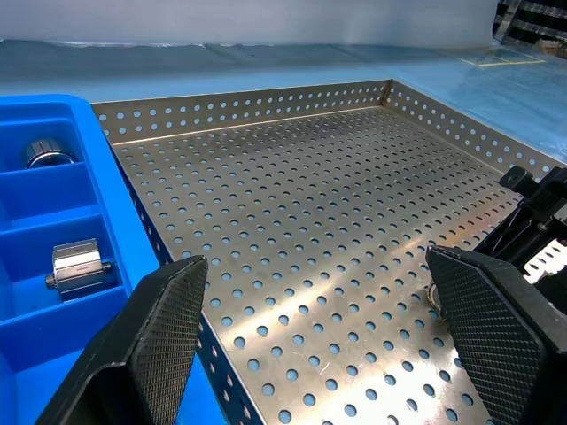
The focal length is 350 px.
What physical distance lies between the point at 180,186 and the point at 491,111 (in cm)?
53.8

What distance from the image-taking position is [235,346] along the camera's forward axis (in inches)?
7.41

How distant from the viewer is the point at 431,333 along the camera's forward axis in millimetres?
218

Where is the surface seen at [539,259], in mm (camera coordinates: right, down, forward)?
(215, 37, 294)

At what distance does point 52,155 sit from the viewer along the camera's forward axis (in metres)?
0.234

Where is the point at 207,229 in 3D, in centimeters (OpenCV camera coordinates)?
(-5.6, 1.0, 25.5)

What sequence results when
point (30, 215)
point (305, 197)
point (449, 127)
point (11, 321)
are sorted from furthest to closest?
1. point (449, 127)
2. point (305, 197)
3. point (30, 215)
4. point (11, 321)

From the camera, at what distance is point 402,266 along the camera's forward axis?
25.8 cm

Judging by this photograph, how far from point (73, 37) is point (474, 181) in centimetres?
55.7

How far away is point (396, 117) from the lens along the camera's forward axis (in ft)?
1.584

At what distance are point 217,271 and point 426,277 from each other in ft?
0.489

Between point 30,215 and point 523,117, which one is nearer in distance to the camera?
point 30,215

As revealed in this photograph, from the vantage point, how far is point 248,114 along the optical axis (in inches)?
15.17

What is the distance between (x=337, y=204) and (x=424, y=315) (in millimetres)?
116

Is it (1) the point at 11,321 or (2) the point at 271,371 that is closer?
(1) the point at 11,321

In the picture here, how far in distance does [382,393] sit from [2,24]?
1.937 feet

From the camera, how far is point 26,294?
0.184 metres

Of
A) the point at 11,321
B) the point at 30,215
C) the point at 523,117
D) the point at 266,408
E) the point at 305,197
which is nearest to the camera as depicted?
the point at 11,321

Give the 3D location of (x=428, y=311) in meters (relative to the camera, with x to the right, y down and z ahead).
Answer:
(0.094, 0.063, 0.230)

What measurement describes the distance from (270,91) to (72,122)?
205 millimetres

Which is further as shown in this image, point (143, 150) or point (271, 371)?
point (143, 150)

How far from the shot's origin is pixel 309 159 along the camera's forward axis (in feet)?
1.157

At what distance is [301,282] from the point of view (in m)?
0.232
